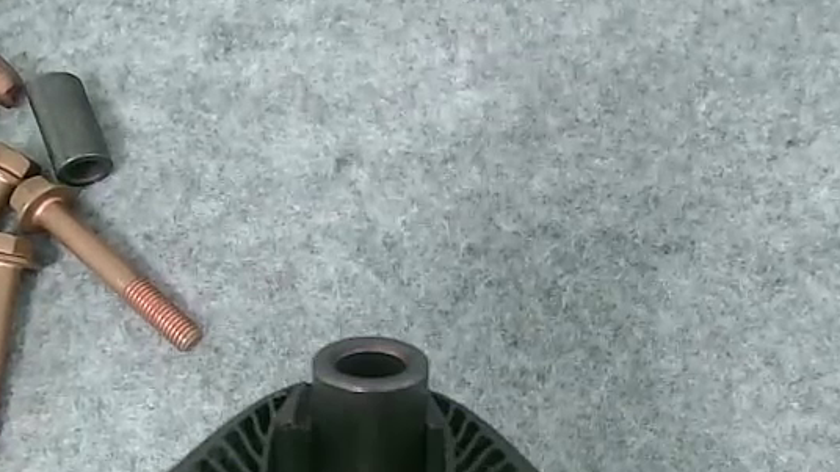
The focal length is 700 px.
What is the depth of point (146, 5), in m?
0.257
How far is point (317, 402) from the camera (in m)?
0.121
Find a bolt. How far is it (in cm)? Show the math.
Pixel: (39, 201)
Endpoints: (17, 187), (195, 323)
Size in pixels = √((195 - 17)² + (323 - 187)²) = 224 px
True size ≈ 7.0 cm
Depth = focal length × true size / size in pixels = 700 × 7.0 / 224 = 21.9 cm
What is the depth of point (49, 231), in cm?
22.9
